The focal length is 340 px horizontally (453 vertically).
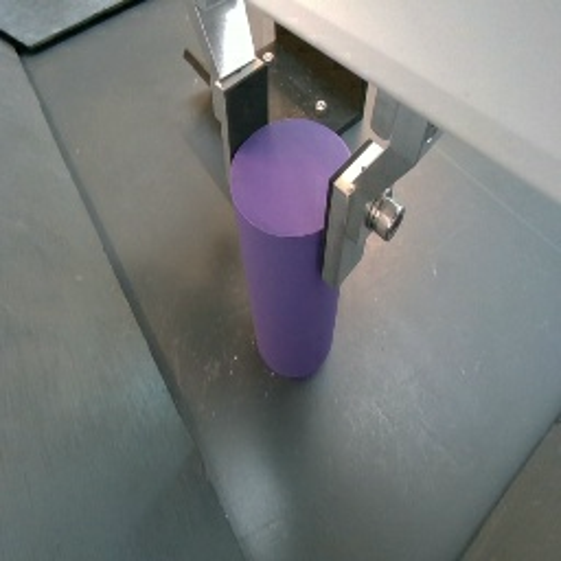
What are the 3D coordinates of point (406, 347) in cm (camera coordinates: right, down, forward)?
(8.1, 3.1, 20.8)

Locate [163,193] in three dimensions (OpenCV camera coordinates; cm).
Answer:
(-8.9, -5.2, 27.4)

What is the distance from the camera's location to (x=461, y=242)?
238mm

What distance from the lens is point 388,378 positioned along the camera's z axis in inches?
7.89

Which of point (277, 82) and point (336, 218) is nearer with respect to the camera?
point (336, 218)

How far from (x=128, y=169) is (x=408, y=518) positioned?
0.275 m

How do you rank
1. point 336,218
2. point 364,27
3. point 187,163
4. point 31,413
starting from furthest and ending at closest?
point 187,163
point 31,413
point 336,218
point 364,27

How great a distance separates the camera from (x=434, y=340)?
20.8cm

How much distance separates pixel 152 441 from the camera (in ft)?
0.548

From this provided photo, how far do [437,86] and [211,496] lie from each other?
6.31 inches

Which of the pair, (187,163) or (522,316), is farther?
(187,163)

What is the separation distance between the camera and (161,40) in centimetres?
37.1

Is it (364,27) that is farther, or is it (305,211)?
(305,211)

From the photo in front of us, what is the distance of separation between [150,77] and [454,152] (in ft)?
0.951

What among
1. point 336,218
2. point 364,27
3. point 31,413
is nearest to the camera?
point 364,27

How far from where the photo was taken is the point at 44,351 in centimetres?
16.4

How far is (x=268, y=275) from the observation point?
0.471ft

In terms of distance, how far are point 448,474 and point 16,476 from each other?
0.195 meters

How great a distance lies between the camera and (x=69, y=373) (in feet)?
0.539

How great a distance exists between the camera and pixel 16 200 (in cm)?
21.9

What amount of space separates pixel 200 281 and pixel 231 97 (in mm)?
121

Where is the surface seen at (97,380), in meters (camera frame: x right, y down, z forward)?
(-0.089, 0.038, 0.171)

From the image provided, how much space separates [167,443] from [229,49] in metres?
0.139
